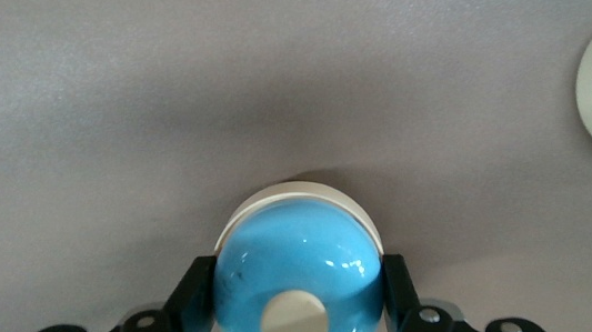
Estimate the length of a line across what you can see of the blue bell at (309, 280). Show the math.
Physical size ≈ 5.2 cm
Edges: (213, 280), (381, 280)
Size in the image = 381 − 213 = 168 px
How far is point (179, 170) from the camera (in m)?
0.174
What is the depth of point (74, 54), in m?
0.167
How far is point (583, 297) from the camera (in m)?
0.177
